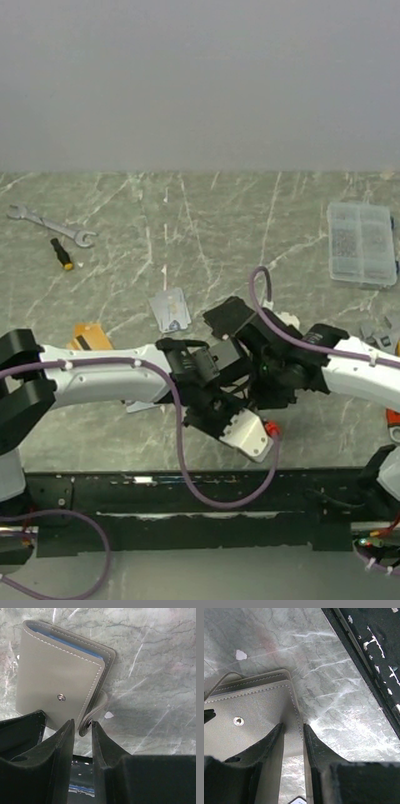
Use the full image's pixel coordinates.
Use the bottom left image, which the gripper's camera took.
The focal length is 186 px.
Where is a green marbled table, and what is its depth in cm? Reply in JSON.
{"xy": [182, 662], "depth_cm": 15.0}
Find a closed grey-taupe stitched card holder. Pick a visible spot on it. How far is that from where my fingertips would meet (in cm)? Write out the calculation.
Where the fingertips would meet: at (82, 723), depth ≈ 14.9 cm
Closed grey-taupe stitched card holder: at (54, 675), depth ≈ 16.2 cm
Ahead = object depth - fingertip depth = 16.2 - 14.9 = 1.3 cm
Right of the fingertips ≈ -2.5 cm
Down from the fingertips ≈ -4.0 cm
Distance = √(ahead² + right² + down²) = √(1.3² + (-2.5)² + (-4.0)²) = 4.9 cm
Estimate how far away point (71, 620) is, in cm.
15.1
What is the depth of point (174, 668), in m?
0.154
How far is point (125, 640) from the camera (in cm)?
15.1
